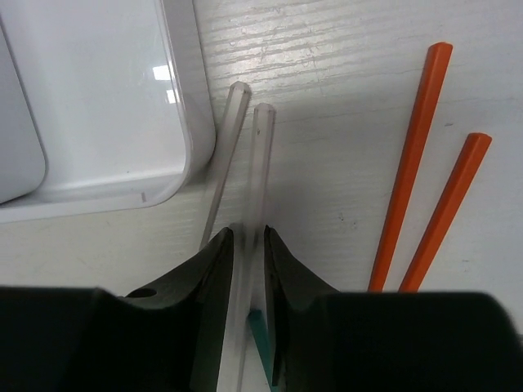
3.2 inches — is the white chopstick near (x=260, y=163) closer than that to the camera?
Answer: No.
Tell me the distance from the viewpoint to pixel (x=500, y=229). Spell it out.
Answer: Six inches.
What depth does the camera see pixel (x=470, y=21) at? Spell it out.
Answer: Five inches.
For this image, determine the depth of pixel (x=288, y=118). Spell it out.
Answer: Five inches.
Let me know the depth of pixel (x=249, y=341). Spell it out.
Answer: Seven inches.
